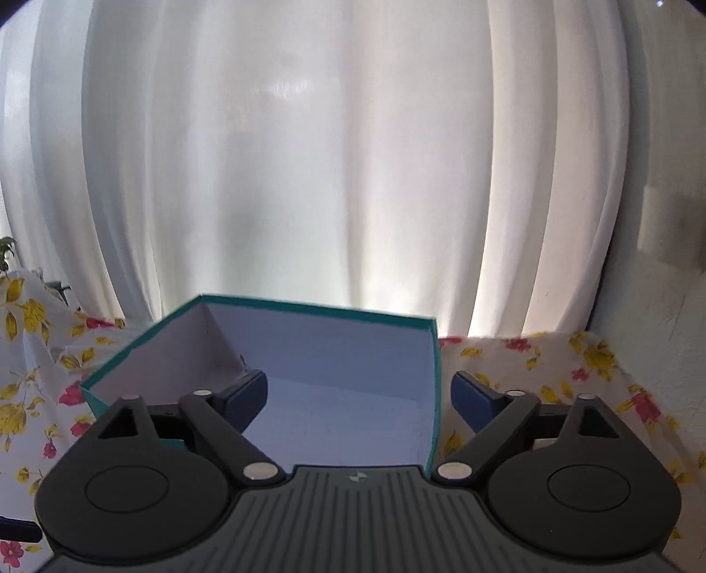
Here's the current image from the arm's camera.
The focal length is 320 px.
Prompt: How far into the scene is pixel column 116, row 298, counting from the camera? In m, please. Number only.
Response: 0.472

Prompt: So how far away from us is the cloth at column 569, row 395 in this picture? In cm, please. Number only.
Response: 35.4

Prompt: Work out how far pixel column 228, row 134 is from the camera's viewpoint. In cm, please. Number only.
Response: 36.6

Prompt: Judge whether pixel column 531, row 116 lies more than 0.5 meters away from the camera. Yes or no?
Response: No.

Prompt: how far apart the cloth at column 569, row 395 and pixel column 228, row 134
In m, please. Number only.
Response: 0.562

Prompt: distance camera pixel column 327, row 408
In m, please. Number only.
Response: 0.356

